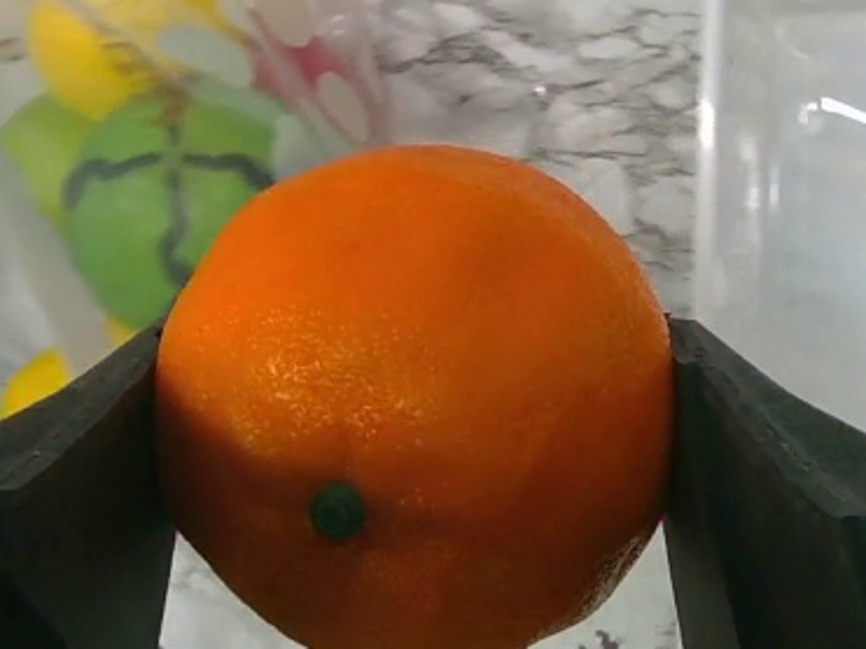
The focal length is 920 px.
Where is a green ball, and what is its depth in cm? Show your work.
Pixel: (173, 166)
Edge pixels: (84, 275), (223, 108)
Size in pixels = √((223 - 84)² + (275 - 108)²) = 217 px
Actual size ≈ 5.9 cm
Depth = focal length × actual size / size in pixels = 920 × 5.9 / 217 = 25.0 cm
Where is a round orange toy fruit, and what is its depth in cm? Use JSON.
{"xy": [416, 379], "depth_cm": 10.8}
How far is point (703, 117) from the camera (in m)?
0.256
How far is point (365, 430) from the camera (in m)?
0.107
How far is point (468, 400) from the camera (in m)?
0.108
